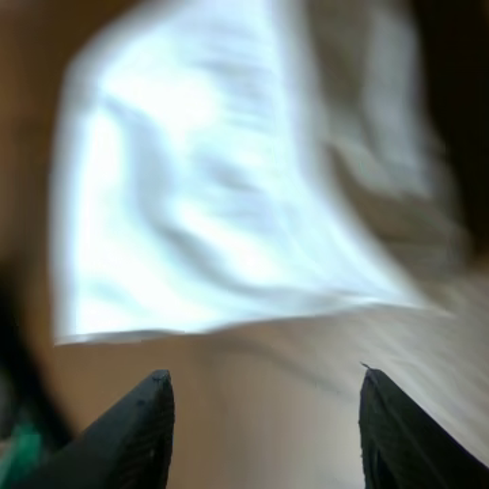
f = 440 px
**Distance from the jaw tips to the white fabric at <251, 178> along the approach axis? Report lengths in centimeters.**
The white fabric at <251, 178> is 9.1 cm ahead.

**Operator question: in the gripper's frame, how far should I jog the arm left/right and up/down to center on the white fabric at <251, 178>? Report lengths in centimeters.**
Move the gripper 0.7 cm left and 2.3 cm up.

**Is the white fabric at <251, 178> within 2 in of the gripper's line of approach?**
Yes

